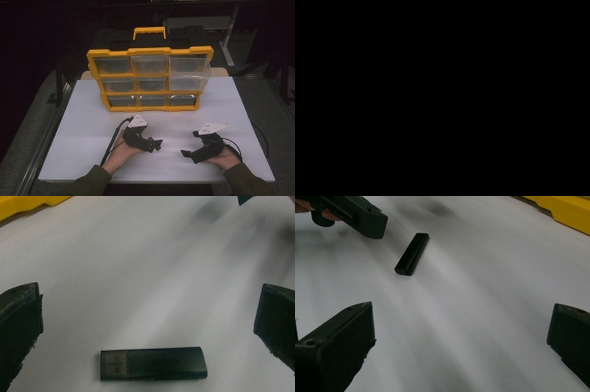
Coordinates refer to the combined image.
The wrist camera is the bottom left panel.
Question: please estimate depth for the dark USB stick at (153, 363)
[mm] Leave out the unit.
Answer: 124

